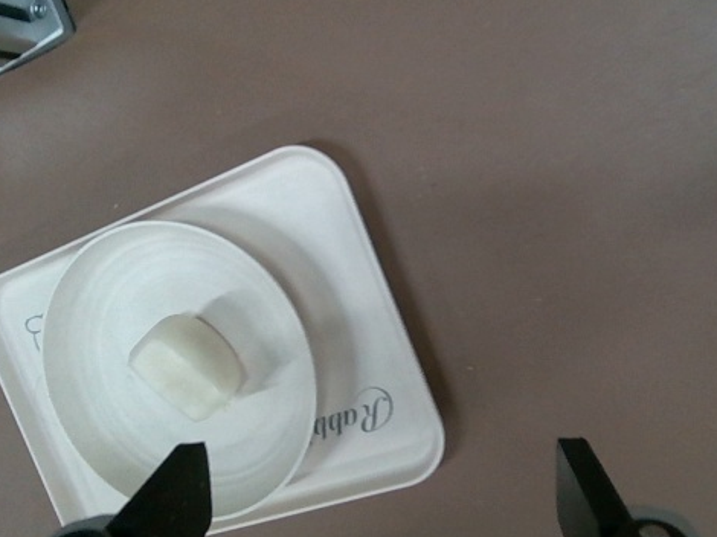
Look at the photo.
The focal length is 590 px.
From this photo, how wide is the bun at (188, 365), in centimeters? 6.3 centimeters.
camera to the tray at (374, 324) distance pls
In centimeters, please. 36.1 centimeters.
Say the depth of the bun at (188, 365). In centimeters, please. 34.6 centimeters.
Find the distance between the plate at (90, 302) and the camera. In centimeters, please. 39.3 centimeters.
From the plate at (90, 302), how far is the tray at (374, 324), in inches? 7.7 inches.
